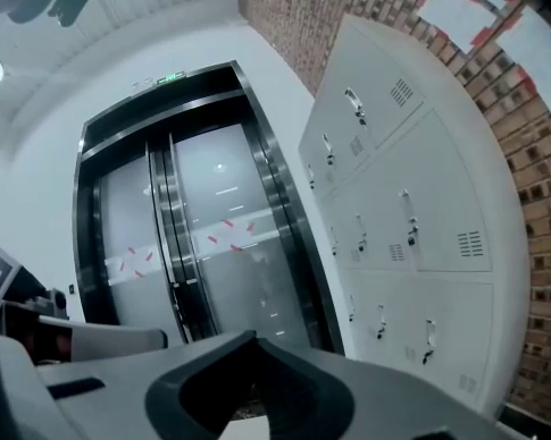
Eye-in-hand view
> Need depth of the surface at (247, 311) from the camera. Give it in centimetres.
Its depth is about 119.0 centimetres.
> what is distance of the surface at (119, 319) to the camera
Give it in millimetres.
Roughly 1000 millimetres.
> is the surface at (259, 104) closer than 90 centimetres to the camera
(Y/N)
N
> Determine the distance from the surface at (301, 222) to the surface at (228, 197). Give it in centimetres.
Close to 64.5 centimetres.
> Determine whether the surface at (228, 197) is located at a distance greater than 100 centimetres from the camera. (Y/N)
Y
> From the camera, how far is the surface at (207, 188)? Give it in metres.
Roughly 1.406 metres from the viewpoint.
